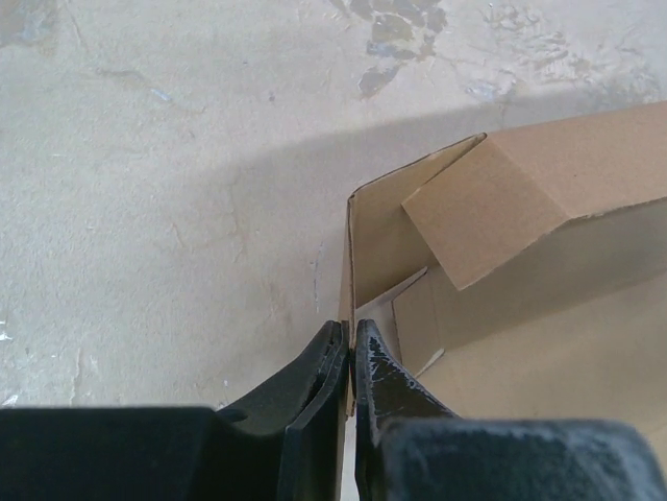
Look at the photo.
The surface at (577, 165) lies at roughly 143 mm from the camera.
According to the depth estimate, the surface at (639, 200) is 132 mm from the camera.
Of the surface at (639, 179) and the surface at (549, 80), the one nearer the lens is the surface at (639, 179).
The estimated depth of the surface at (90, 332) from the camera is 193 mm.
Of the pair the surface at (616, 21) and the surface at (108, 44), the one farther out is the surface at (616, 21).
